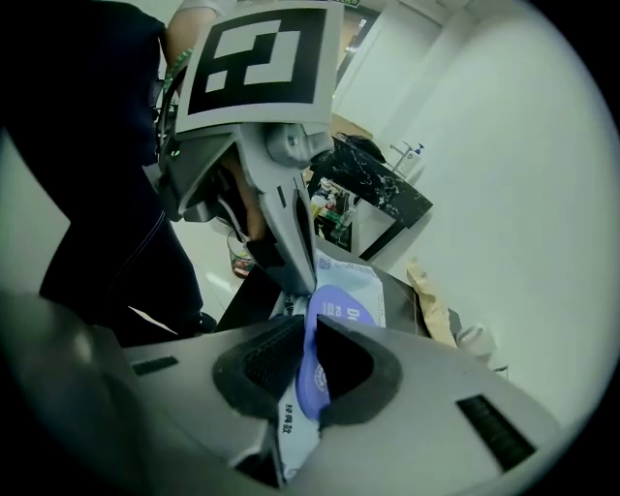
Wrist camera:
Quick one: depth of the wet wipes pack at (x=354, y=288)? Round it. It's roughly 0.15 meters from the lens.
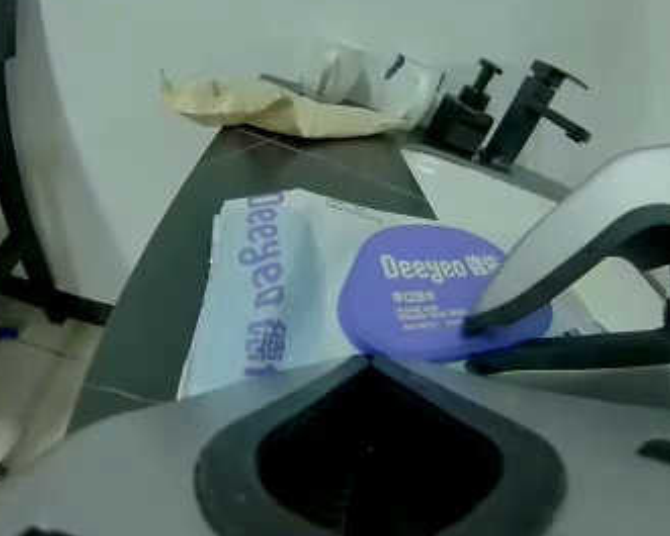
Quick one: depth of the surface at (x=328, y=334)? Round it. It's roughly 0.11 meters from the lens.
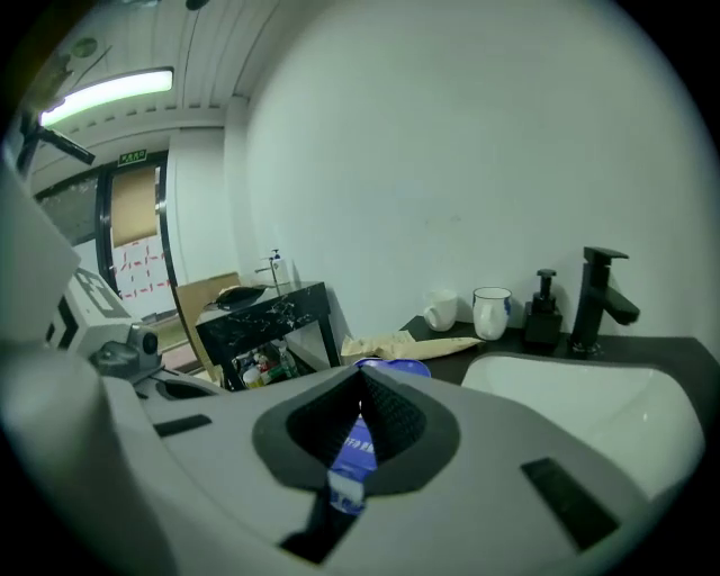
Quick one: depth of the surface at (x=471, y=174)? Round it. It's roughly 0.28 meters from the lens.
